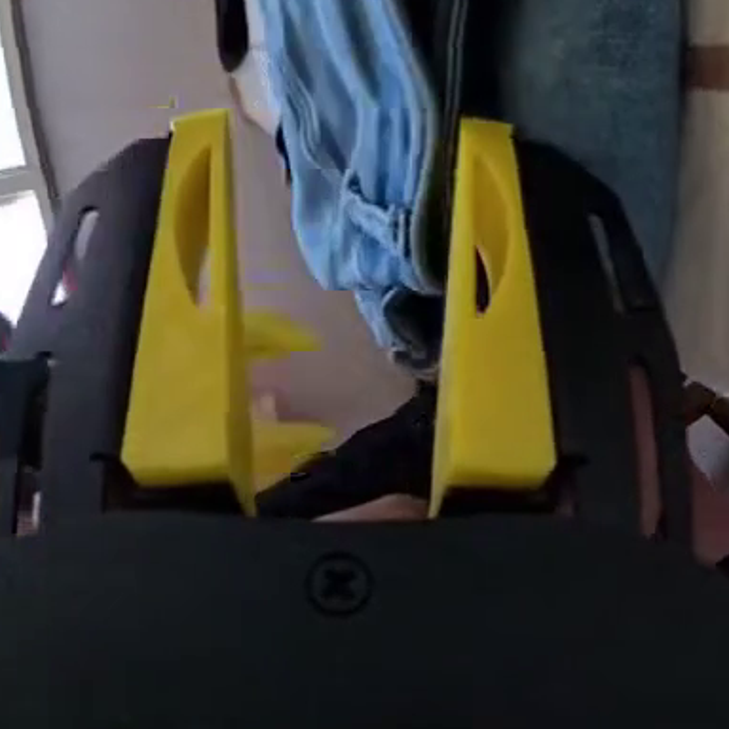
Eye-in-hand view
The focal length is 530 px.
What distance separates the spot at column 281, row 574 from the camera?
5.5 centimetres
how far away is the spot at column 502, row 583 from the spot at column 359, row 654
1.6 centimetres
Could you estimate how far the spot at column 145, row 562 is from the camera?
5.5 centimetres
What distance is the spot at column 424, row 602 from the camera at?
5.4 centimetres
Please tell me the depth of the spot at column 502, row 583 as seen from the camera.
5.5 centimetres
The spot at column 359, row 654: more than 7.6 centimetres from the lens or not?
no
